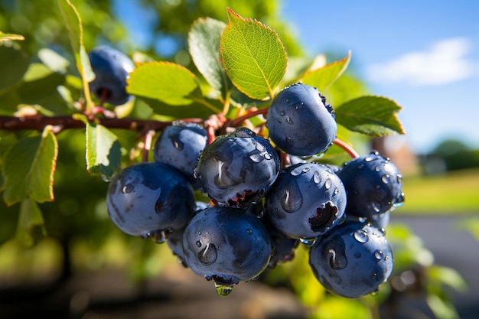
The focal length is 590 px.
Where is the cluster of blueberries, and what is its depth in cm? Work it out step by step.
Position in the image: (260, 197)
Opposite edges: (122, 170), (386, 222)
Apparent size = √((386 - 122)² + (222 - 170)²) = 269 px
Actual size ≈ 4.8 cm
Depth = focal length × actual size / apparent size = 590 × 4.8 / 269 = 10.5 cm
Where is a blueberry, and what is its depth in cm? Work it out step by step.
Position in the image: (226, 245)
Opposite edges: (183, 235), (270, 255)
Apparent size = √((270 - 183)² + (255 - 235)²) = 89 px
Actual size ≈ 1.5 cm
Depth = focal length × actual size / apparent size = 590 × 1.5 / 89 = 9.9 cm
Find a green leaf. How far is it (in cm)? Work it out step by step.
Position in the image: (167, 85)
Opposite edges: (130, 74), (220, 109)
Apparent size = √((220 - 130)² + (109 - 74)²) = 97 px
Actual size ≈ 2.0 cm
Depth = focal length × actual size / apparent size = 590 × 2.0 / 97 = 12.2 cm
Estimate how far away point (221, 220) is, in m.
0.100
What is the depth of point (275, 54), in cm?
10.6
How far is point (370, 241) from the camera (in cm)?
10.9
